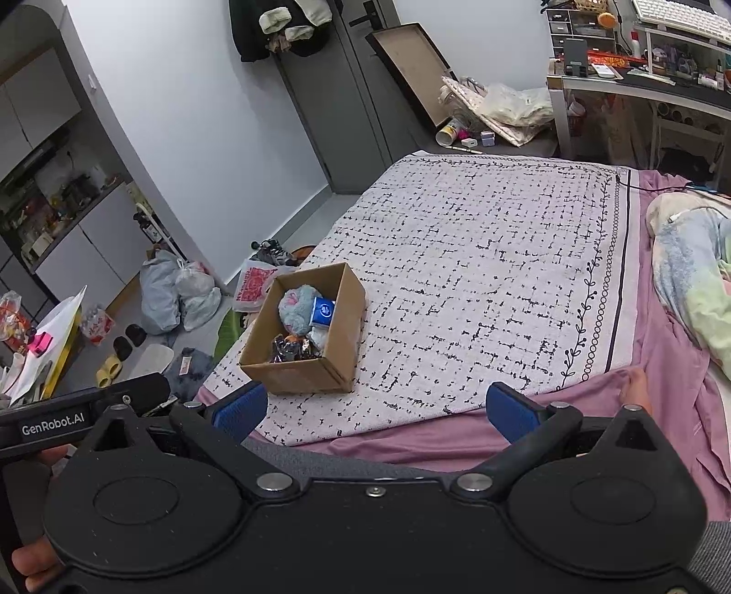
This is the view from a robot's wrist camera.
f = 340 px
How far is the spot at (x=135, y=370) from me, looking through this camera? About 147.1 cm.
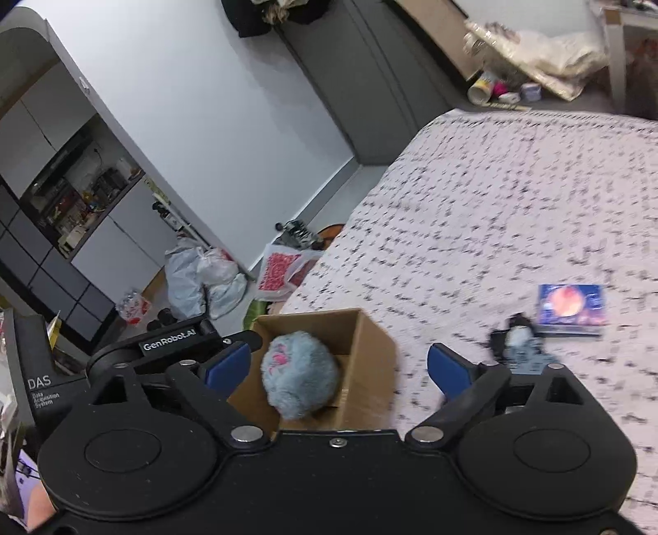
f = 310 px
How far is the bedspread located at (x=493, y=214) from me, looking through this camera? About 38.8 cm.
